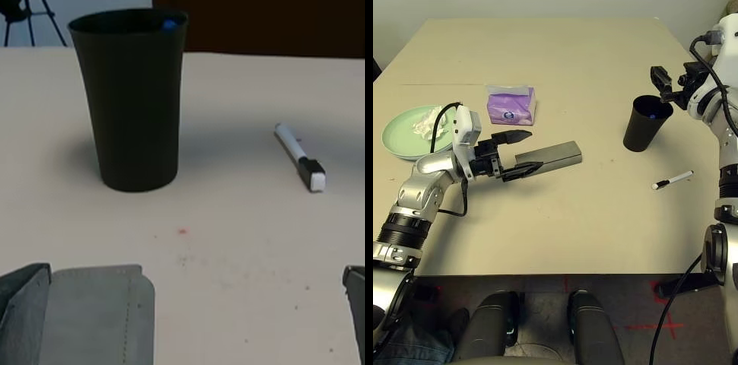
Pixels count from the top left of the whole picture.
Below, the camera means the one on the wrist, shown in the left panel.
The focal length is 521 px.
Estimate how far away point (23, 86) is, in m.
0.61
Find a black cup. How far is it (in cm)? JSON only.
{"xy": [128, 102], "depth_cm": 33.7}
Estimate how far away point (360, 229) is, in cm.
32.6
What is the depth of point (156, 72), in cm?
32.8
